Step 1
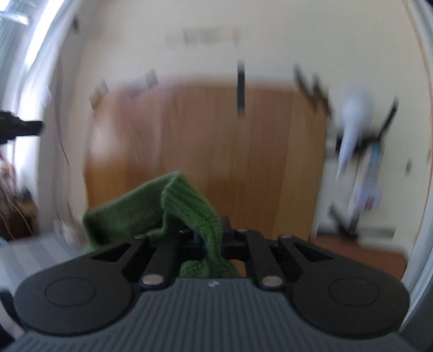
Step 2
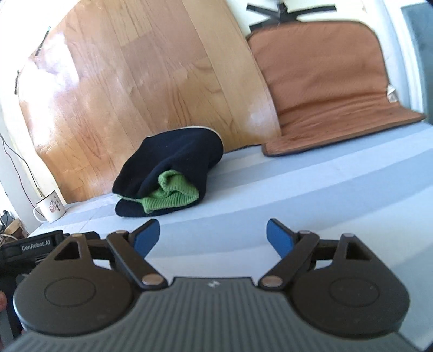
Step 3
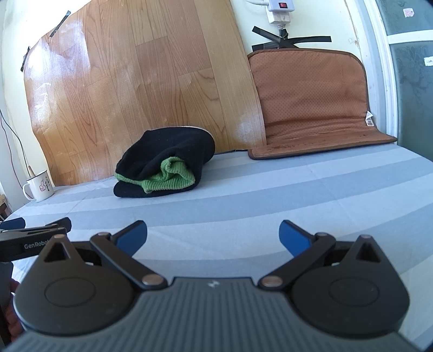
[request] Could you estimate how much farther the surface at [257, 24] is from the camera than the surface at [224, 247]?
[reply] 6.6 inches
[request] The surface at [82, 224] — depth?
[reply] 11.6 inches
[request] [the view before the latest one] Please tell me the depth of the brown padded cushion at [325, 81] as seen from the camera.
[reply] 12.1 inches
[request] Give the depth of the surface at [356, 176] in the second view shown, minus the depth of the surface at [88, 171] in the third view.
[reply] -12.5 inches
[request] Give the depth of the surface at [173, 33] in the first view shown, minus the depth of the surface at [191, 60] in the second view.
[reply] 5.2 inches
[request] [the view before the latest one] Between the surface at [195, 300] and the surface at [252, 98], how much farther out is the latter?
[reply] 12.0 inches
